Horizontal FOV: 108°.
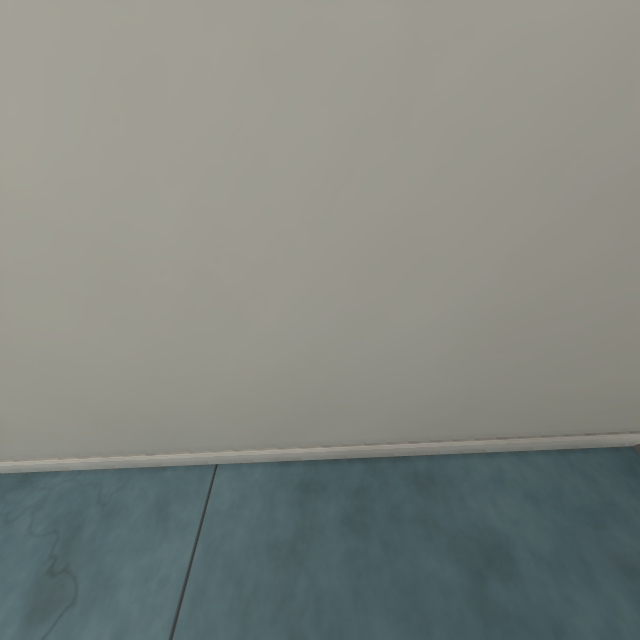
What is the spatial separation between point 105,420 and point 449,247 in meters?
0.82

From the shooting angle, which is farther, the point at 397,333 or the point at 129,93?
the point at 397,333

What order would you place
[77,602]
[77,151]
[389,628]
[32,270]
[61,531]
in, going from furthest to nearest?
[61,531], [77,602], [389,628], [32,270], [77,151]

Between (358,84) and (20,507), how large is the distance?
1.42m

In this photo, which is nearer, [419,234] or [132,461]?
[419,234]

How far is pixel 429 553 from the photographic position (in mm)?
615

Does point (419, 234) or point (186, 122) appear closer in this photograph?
point (186, 122)

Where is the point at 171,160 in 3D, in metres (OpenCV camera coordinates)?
(-0.129, -0.139, 0.200)

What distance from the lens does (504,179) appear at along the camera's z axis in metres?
0.21

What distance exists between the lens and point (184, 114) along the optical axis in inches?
7.08

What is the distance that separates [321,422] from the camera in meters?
0.60

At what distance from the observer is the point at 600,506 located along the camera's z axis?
25.77 inches

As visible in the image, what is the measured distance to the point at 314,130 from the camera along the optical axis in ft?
0.62

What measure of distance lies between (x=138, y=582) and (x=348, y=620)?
1.834ft

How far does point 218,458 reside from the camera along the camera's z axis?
76.1cm

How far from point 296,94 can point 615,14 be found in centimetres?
21.3

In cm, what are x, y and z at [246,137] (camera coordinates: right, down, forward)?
(-6.1, -15.1, 19.0)

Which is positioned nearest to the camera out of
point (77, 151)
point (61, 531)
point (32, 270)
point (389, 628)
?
point (77, 151)

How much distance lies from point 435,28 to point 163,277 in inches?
13.03

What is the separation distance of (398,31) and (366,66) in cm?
2.5

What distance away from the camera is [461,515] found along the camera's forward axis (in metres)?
0.66

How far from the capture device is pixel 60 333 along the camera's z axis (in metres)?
0.35

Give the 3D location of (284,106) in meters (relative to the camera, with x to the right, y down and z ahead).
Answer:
(-0.027, -0.165, 0.178)
